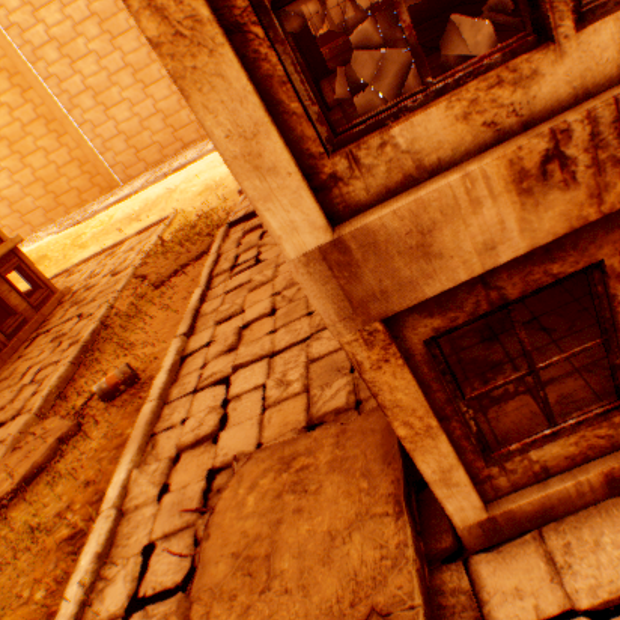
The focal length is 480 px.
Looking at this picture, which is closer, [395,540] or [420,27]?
[395,540]

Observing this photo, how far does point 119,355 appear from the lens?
49.3ft

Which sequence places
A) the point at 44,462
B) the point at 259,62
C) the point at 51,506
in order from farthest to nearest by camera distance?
the point at 44,462
the point at 51,506
the point at 259,62

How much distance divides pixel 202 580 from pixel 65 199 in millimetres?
50424

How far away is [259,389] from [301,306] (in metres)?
2.29

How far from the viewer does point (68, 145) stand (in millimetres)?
46516

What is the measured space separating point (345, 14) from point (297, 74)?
44.9 metres

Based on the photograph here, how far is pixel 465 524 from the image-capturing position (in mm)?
4290

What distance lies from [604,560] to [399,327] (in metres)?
2.72

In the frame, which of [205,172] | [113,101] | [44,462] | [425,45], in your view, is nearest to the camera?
[425,45]

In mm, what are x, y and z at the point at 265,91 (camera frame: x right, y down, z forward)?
(-216, -1163, 2633)

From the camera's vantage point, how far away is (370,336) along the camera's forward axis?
326 cm

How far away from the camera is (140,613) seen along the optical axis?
6.12m

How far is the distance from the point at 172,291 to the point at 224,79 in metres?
15.6

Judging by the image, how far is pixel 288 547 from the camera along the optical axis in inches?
198

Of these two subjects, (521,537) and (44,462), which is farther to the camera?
(44,462)

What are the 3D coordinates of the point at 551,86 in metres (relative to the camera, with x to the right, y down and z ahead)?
(1.37, -1.26, 2.58)

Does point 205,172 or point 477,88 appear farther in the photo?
point 205,172

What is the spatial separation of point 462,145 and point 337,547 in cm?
389

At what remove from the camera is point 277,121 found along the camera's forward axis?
8.88 feet

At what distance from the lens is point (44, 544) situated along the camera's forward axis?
7.94 m

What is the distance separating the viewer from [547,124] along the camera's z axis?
2.64 meters

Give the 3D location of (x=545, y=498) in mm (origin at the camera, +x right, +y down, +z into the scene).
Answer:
(2171, 1735, 4141)
